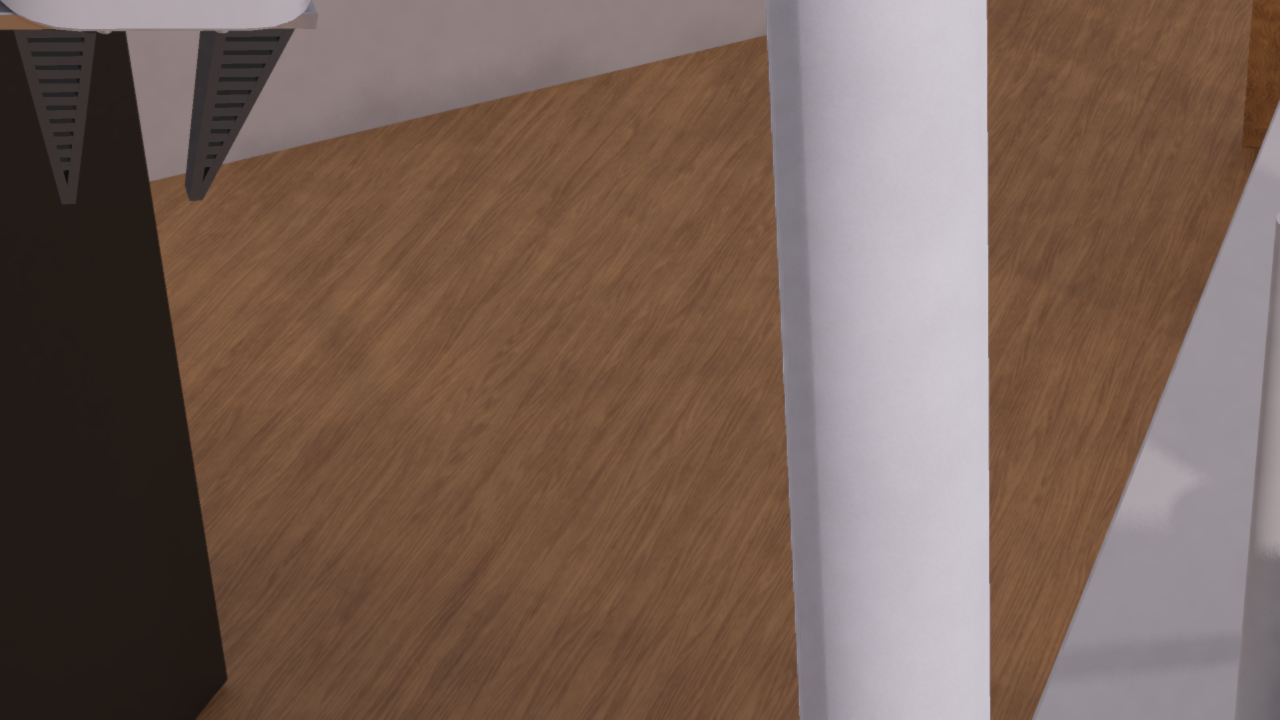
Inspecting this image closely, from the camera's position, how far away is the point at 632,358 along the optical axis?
10.553 ft

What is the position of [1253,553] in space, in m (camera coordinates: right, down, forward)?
(0.246, 0.078, 1.090)

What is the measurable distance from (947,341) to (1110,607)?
67.7 cm

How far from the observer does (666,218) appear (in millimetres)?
3514

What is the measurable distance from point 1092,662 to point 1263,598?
145mm

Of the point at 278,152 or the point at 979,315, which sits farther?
the point at 278,152

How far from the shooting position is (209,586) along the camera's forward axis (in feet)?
8.681

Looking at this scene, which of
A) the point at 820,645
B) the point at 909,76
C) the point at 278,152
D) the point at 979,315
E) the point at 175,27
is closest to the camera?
the point at 909,76

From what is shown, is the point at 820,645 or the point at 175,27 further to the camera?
the point at 175,27

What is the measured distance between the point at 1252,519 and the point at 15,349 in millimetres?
1402

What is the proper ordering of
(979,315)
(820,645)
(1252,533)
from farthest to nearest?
(1252,533) > (820,645) > (979,315)

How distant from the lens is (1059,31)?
395.1cm

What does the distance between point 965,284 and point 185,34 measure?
3.092 metres

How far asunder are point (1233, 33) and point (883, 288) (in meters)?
3.443

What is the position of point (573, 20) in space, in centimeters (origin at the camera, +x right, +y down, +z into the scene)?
(-9.4, -48.0, 383.9)

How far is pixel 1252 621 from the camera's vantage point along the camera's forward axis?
1.104m

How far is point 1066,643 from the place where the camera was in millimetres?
1239

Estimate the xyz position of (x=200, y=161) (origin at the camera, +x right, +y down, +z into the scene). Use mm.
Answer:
(-135, -61, 834)

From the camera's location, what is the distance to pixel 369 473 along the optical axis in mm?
3030

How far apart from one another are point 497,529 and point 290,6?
215.4 centimetres

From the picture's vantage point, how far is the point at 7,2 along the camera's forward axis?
769 mm

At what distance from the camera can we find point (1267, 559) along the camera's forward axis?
108.5 centimetres

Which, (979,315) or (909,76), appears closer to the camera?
(909,76)
